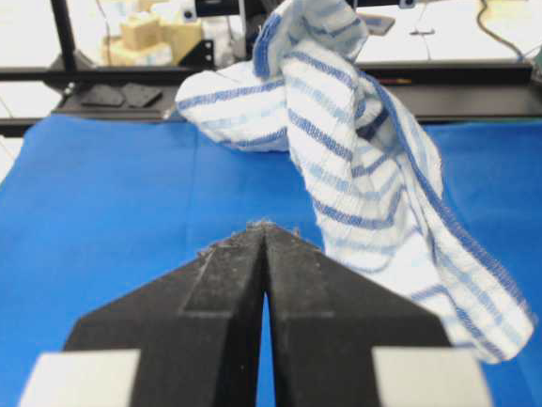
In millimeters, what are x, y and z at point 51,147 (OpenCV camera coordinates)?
(-271, -69, 754)

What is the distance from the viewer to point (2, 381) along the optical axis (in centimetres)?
46.4

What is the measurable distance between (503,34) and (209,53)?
0.58m

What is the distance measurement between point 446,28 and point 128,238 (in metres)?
0.82

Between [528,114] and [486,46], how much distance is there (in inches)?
12.30

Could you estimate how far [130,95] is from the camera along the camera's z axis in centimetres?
88.2

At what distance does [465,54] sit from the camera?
106.9cm

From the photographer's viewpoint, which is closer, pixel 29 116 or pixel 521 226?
pixel 521 226

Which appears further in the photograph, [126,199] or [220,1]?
[126,199]

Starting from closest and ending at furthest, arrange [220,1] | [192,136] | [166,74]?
[220,1] → [192,136] → [166,74]

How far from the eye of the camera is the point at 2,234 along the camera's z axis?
61.3 cm

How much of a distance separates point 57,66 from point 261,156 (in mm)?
401

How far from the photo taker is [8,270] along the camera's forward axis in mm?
569

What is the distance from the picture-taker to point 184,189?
0.68 m

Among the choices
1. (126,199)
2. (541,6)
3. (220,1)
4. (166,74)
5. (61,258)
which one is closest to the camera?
(220,1)

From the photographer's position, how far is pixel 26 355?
0.48m

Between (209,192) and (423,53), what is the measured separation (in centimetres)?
57.1

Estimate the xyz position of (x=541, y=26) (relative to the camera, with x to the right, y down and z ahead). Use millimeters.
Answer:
(523, -341, 1185)

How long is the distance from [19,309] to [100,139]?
0.30 meters

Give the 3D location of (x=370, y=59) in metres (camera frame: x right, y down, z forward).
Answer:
(0.169, -0.244, 1.041)

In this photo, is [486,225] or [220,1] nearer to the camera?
[220,1]

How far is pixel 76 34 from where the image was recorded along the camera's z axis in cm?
94.1

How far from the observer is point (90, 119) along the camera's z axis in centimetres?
82.1
